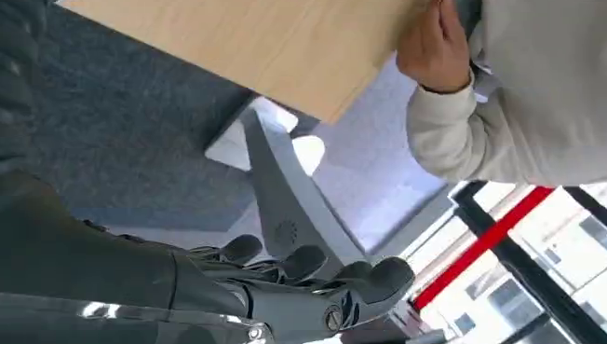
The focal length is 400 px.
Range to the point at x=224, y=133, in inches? The point at x=224, y=133 sits about 62.3 in away.
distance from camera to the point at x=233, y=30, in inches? About 16.5 in.
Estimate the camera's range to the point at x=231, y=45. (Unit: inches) Estimated at 16.9 in.
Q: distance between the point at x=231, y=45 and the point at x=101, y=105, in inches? That's roughly 39.9 in.
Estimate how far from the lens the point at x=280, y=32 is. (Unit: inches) The camera is 17.8 in from the point at x=280, y=32.
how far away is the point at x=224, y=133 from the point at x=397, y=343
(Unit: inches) Around 38.3 in, point to point.
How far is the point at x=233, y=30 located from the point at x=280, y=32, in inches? I'd say 2.3 in.
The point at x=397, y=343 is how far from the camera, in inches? Maybe 42.1 in.
